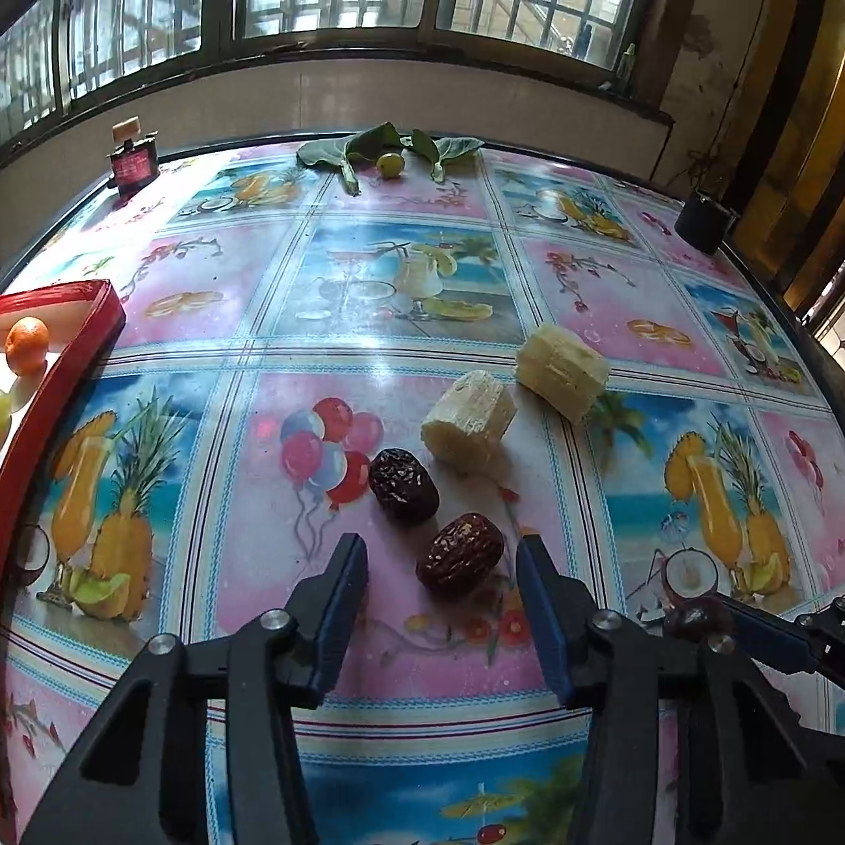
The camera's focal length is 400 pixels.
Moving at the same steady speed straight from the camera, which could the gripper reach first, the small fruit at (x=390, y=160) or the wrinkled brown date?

the wrinkled brown date

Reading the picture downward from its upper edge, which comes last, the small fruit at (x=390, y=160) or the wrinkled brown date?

the wrinkled brown date

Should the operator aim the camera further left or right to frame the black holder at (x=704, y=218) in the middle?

right

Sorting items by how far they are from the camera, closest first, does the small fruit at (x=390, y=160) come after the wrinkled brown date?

yes

